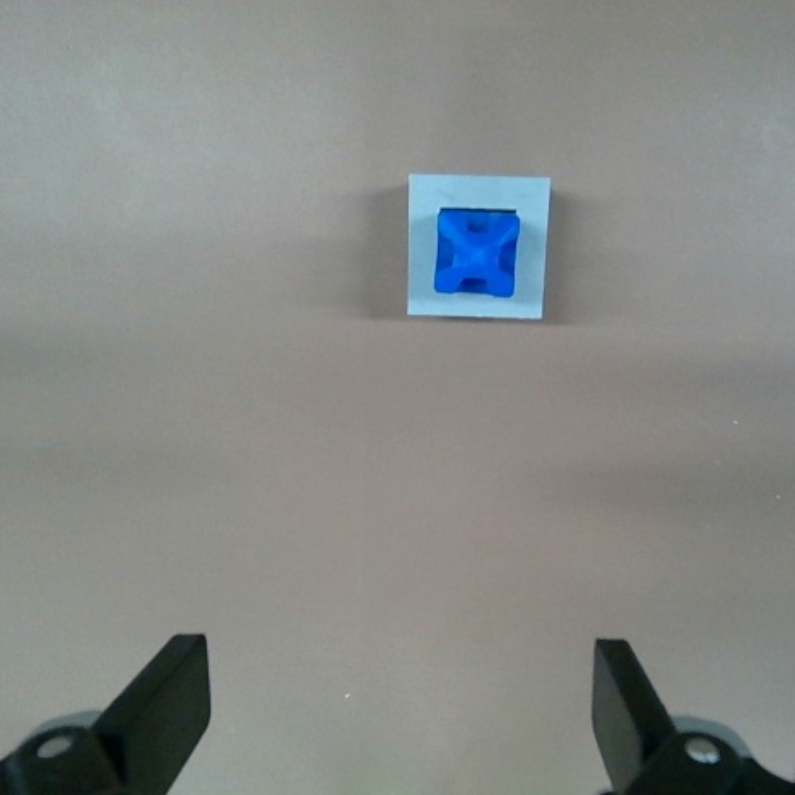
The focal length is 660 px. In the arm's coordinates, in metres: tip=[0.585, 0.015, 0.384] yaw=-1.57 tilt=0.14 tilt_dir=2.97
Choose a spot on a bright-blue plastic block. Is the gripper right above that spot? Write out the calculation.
Bright-blue plastic block: at (477, 229)
Where the gripper would land: (454, 351)
Gap right in the picture ≈ 0.018 m
Gap up in the picture ≈ 0.093 m
Picture right, in the arm's axes = (cos(yaw), sin(yaw)) = (cos(-1.57), sin(-1.57)) = (0.001, -1.000)
Picture up, in the arm's axes = (-sin(yaw), cos(yaw)) = (1.000, 0.001)
Move = gap right · picture right + gap up · picture up = 0.018 · (0.001, -1.000) + 0.093 · (1.000, 0.001) = (0.093, -0.018) m
Goal = tip + move = (0.585, 0.015) + (0.093, -0.018) = (0.678, -0.003) m
Distance to move = √(0.093² + (-0.018)²) = 0.095 m
Lined up (within 0.02 m)? 0.095 ≥ 0.02, so no
